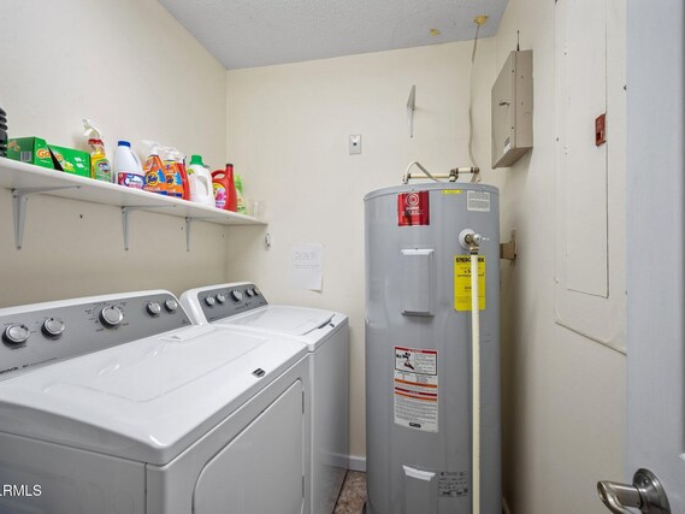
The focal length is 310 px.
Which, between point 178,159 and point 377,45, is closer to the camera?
point 178,159

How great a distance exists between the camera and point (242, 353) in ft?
3.28

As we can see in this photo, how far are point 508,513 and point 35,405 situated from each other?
79.1 inches

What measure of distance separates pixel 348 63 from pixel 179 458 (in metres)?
2.23

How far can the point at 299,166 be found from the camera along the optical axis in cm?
210

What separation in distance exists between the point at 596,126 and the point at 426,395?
1.07 meters

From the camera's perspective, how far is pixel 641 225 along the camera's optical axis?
0.47 meters

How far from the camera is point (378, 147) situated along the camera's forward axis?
6.59ft

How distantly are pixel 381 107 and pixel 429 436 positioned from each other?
1.84 m

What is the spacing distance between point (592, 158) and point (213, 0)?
186 cm

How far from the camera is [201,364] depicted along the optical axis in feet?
2.90

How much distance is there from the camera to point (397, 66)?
1987 mm

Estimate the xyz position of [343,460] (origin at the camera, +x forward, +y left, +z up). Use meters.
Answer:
(1.85, 0.00, -1.20)

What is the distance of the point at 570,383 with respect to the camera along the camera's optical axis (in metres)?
1.04

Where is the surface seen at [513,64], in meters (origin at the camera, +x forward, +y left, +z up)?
(1.36, -0.73, 0.82)

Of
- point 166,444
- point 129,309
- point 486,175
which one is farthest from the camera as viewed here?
point 486,175

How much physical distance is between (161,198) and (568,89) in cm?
151

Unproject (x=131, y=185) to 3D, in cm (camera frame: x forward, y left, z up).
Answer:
(120, 83, 28)

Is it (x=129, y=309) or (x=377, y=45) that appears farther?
(x=377, y=45)

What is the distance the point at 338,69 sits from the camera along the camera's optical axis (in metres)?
2.06

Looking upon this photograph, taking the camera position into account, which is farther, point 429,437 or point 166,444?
point 429,437

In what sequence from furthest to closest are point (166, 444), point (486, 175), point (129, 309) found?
point (486, 175)
point (129, 309)
point (166, 444)

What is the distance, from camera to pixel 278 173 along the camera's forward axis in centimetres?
212
